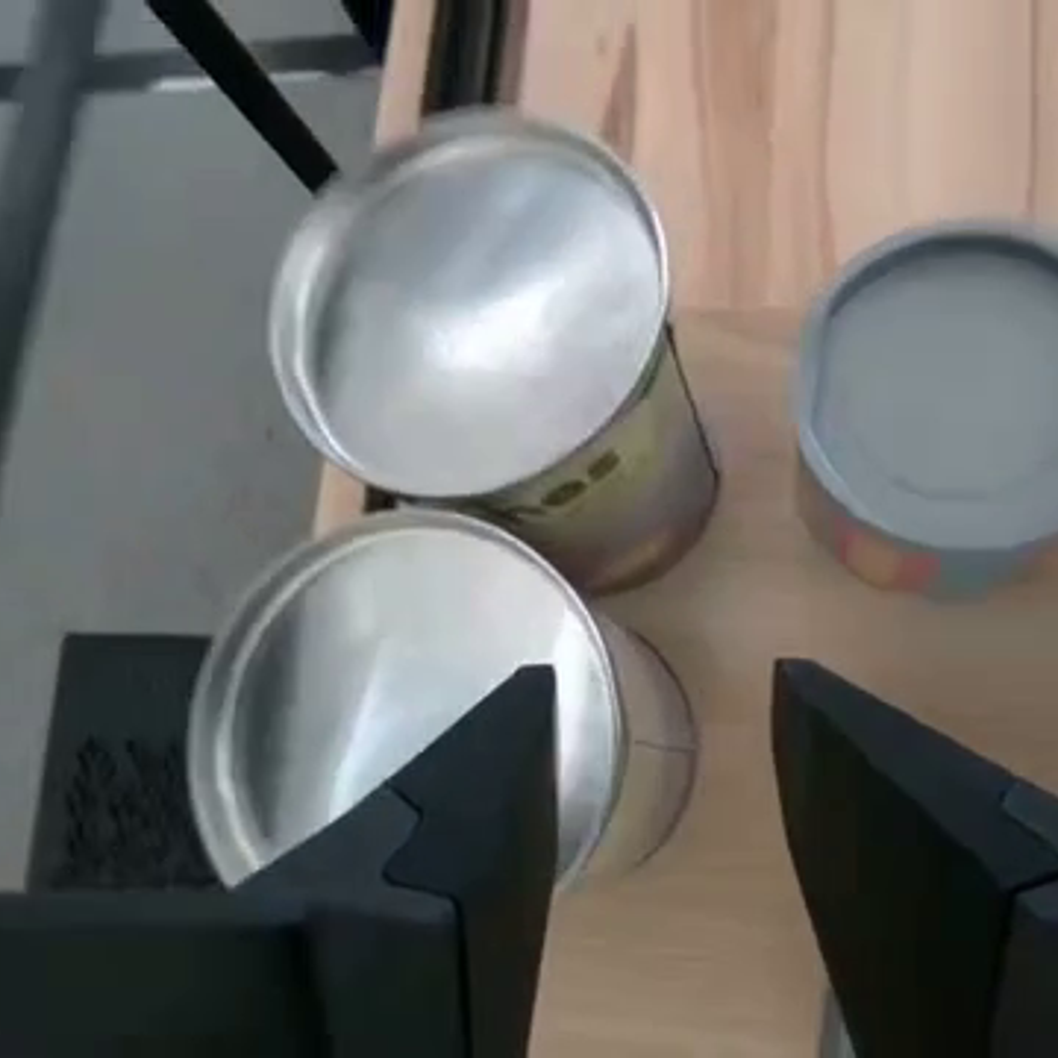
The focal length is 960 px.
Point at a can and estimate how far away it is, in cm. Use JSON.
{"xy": [483, 383], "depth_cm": 14.8}
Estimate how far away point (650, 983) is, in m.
0.215
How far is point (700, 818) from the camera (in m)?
0.221
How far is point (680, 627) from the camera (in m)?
0.231
